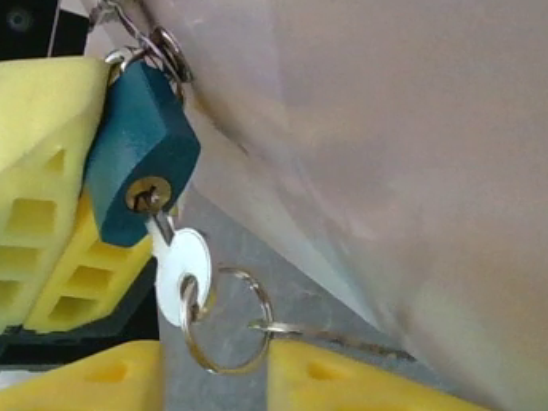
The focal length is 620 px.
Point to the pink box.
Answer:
[465, 62]

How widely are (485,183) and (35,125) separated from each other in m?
0.08

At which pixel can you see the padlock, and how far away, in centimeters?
(134,155), 10.2 centimeters

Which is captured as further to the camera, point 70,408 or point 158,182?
point 158,182

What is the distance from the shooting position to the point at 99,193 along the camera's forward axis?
4.31 inches

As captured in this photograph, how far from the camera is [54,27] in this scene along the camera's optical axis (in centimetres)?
19.5

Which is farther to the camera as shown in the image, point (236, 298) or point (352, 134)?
point (236, 298)

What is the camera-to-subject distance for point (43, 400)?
0.07m

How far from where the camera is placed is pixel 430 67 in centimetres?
5.9

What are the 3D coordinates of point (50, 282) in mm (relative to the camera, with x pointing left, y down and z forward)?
(49, 17, 135)

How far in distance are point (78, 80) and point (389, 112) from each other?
0.219ft

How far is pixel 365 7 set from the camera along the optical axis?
0.06m

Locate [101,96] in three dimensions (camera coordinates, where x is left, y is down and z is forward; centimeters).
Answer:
(3.2, -2.0, 11.1)

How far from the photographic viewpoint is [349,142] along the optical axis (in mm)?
78

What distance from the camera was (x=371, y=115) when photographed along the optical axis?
71mm

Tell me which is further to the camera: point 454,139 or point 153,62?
point 153,62

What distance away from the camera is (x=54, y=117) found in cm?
10.9

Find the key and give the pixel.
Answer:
[182,268]

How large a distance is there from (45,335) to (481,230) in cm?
12.1
